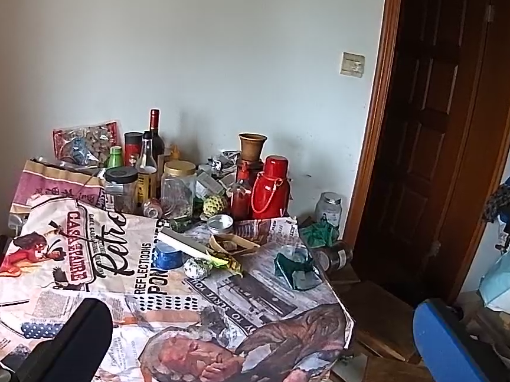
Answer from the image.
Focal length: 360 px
Is the red jug too wide for the fingers, given they open to 0.2 m? Write 1 for yes and 0 for no. 0
With the lid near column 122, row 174 as the reference, is the red jug to its left or right in the image? Right
